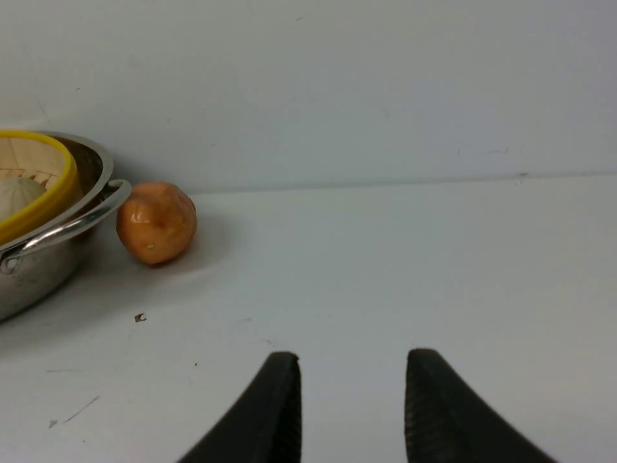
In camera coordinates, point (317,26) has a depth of 19 in.
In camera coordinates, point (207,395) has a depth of 13 in.
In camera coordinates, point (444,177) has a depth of 22 in.
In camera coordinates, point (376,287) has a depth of 16 in.
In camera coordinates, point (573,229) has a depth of 18 in.
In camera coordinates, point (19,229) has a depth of 15 in.
